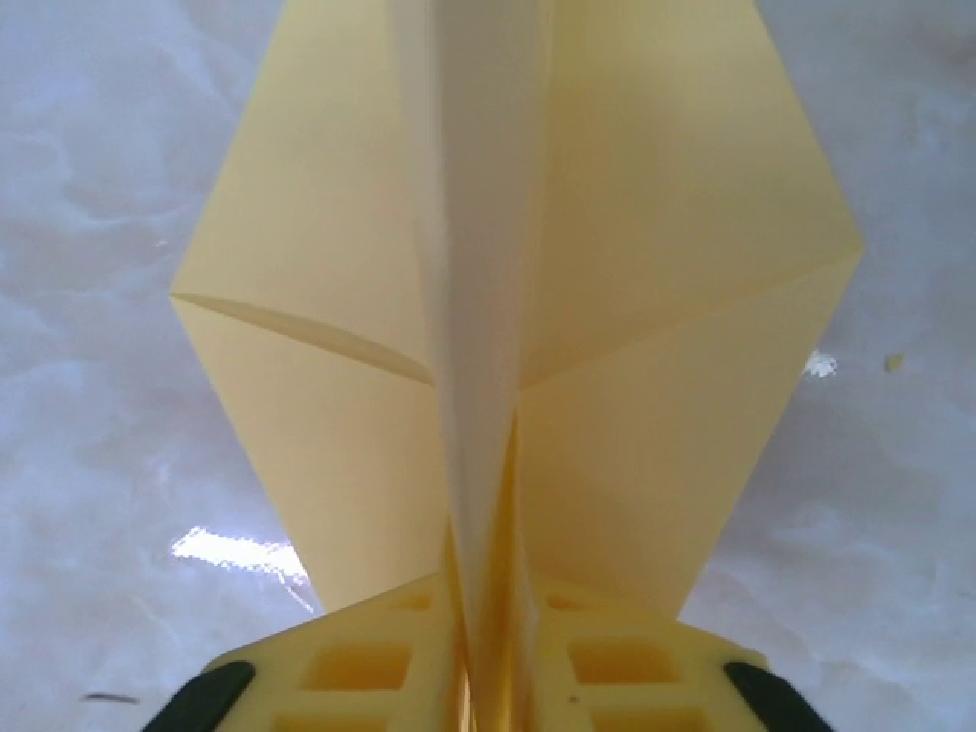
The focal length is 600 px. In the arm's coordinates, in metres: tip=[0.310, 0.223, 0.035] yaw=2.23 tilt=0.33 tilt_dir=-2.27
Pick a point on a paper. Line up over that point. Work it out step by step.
Paper: at (540, 240)
Where the gripper would land: (500, 533)
Offset right in the picture ≈ 0.007 m
Offset up in the picture ≈ 0.056 m
Picture right, in the arm's axes = (cos(yaw), sin(yaw)) = (cos(2.23), sin(2.23)) = (-0.612, 0.790)
Picture up, in the arm's axes = (-sin(yaw), cos(yaw)) = (-0.790, -0.612)
Move = offset right × picture right + offset up × picture up = 0.007 × (-0.612, 0.790) + 0.056 × (-0.790, -0.612) = (-0.049, -0.029) m
New position = tip + move = (0.310, 0.223) + (-0.049, -0.029) = (0.261, 0.194) m
Length of the move = √((-0.049)² + (-0.029)²) = 0.057 m
Lined up already (within 0.02 m)? 0.057 ≥ 0.02, so no
